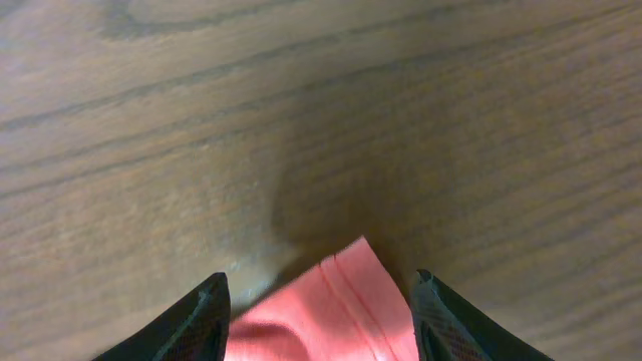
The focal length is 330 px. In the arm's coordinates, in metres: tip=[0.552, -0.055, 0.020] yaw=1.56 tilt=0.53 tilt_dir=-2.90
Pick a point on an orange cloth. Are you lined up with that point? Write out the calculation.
Orange cloth: at (335, 317)
Spot straight below the gripper: (328, 277)
Offset right in the image ≈ 0.002 m
Offset up in the image ≈ -0.015 m
Image right, in the arm's axes = (cos(yaw), sin(yaw)) = (cos(1.56), sin(1.56)) = (0.011, 1.000)
Image up, in the arm's axes = (-sin(yaw), cos(yaw)) = (-1.000, 0.011)
Move = offset right × image right + offset up × image up = 0.002 × (0.011, 1.000) + (-0.015) × (-1.000, 0.011) = (0.015, 0.002) m
New position = tip + move = (0.552, -0.055) + (0.015, 0.002) = (0.567, -0.053) m
Distance to move = √(0.015² + 0.002²) = 0.015 m
Lined up (within 0.02 m)? 0.015 < 0.02, so yes
